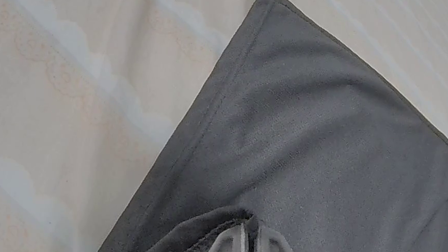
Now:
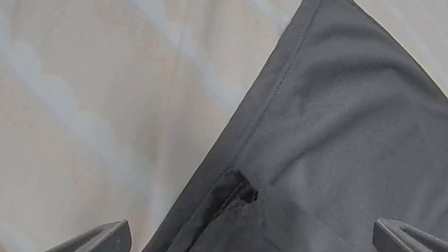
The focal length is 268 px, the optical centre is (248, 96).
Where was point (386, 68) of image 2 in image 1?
[343, 85]
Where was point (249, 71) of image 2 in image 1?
[180, 102]
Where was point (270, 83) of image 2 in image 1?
[205, 114]
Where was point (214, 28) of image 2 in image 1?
[140, 57]
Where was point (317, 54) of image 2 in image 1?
[261, 77]
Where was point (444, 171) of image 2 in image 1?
[417, 188]
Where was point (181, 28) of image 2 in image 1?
[103, 60]
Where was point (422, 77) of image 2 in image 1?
[387, 90]
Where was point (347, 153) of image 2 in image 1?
[298, 184]
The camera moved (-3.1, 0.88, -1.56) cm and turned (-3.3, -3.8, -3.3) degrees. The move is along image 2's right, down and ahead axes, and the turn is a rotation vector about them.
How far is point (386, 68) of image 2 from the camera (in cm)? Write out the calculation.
Same point in image 1: (343, 85)
Lens distortion: too large to triangulate
Estimated depth ≈ 23.5 cm
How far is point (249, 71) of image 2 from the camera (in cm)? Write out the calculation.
Same point in image 1: (180, 102)
Lens distortion: small
With the camera's turn undone = (180, 102) rotated by (3.3, 3.8, 3.3) degrees = (199, 83)
Disparity in x = 199 − 249 = -50 px
Pixels from centre = 199 − 248 = -49 px
Depth = (focal length × move right − pixels from centre × move ahead) ÷ disparity = (268 × (-3.1) − (-49) × (-1.56)) ÷ (-50) = (-830.8 − 76.44) ÷ (-50) = -907.24 ÷ (-50) = 18.1 cm
